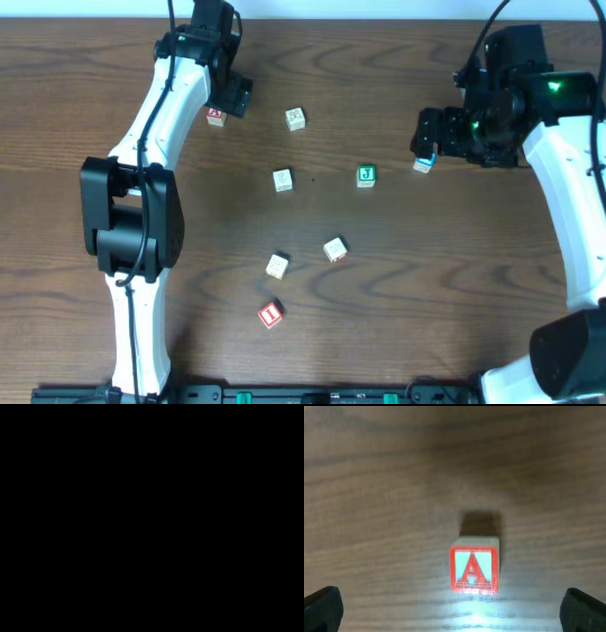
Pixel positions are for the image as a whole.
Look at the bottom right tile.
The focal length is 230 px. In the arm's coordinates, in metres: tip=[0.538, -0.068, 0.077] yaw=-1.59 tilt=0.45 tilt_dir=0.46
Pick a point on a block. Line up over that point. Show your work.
Block: pixel (475, 570)
Going straight down, the gripper lands at: (465, 566)
Offset right in the image ~ 0.007 m
Offset up in the image ~ -0.002 m
Image right, in the arm's axes = (cos(yaw), sin(yaw)) = (cos(-1.59), sin(-1.59)) = (-0.019, -1.000)
Image up, in the arm's axes = (-sin(yaw), cos(yaw)) = (1.000, -0.019)
Move = offset right * image right + offset up * image up = 0.007 * (-0.019, -1.000) + (-0.002) * (1.000, -0.019) = (-0.002, -0.007) m
New position = tip + move = (0.538, -0.068) + (-0.002, -0.007) = (0.536, -0.075) m
Distance to move = sqrt((-0.002)**2 + (-0.007)**2) = 0.007 m
Lined up before moving (within 0.02 m)? 0.007 < 0.02, so yes
